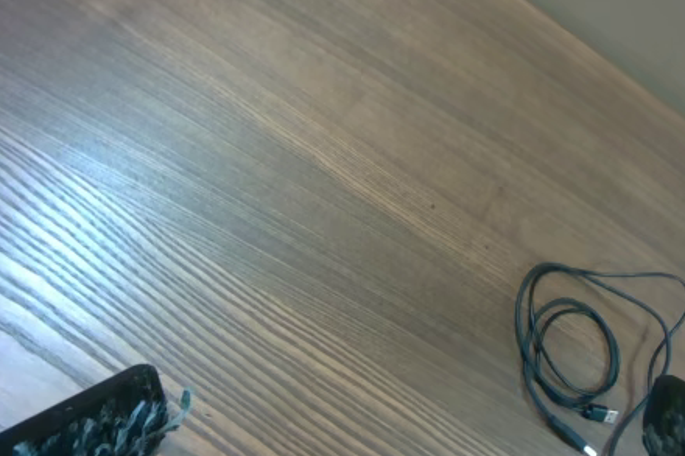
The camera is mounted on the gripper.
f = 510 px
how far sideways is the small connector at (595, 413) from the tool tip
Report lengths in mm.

right: 165

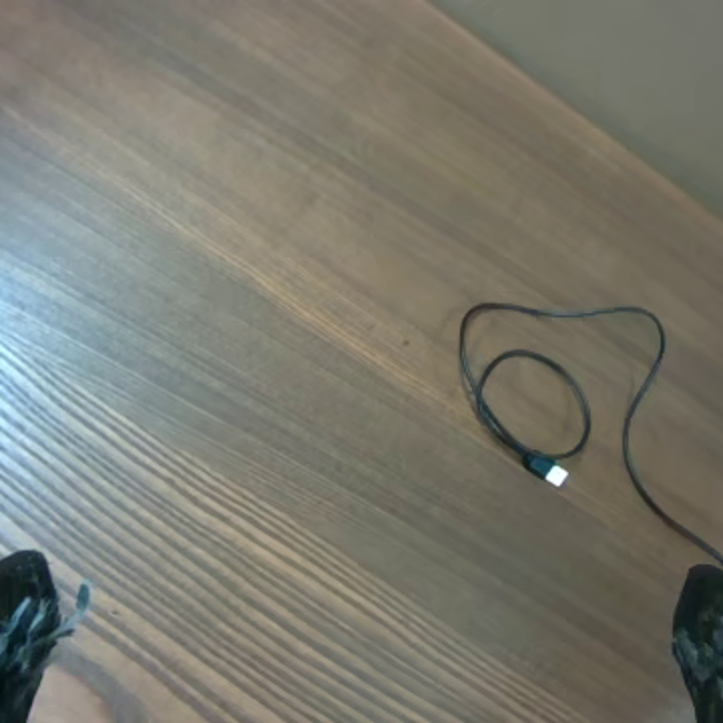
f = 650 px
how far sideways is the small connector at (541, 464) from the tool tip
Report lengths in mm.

right: 120

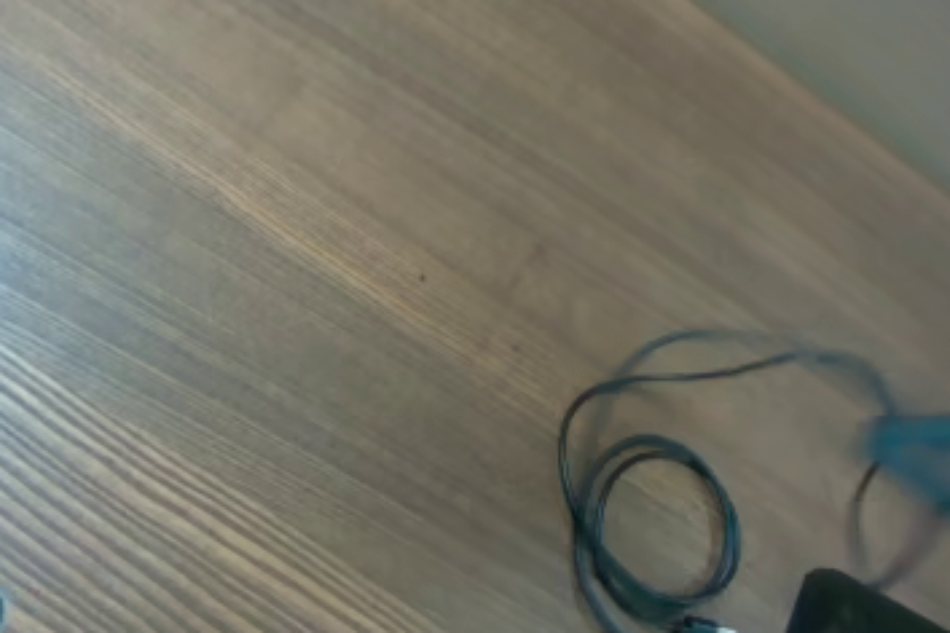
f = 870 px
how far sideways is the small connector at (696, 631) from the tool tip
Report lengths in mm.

right: 161

